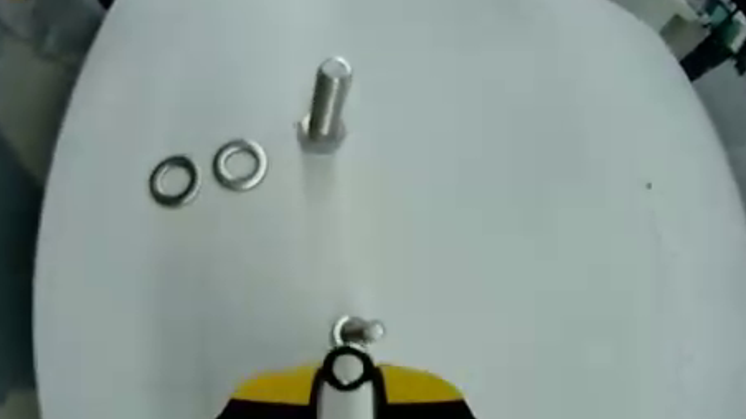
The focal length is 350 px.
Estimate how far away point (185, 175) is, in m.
0.211
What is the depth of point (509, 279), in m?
0.219
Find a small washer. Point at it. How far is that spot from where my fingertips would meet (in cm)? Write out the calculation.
Where the fingertips would meet: pixel (346, 374), depth ≈ 12.5 cm
Small washer: pixel (241, 145), depth ≈ 22.3 cm
Forward = object depth - fingertip depth = 22.3 - 12.5 = 9.8 cm
Right of the fingertips ≈ -6.6 cm
Down from the fingertips ≈ -10.7 cm
Total distance = √(forward² + right² + down²) = √(9.8² + (-6.6)² + (-10.7)²) = 15.9 cm
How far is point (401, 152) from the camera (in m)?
0.241
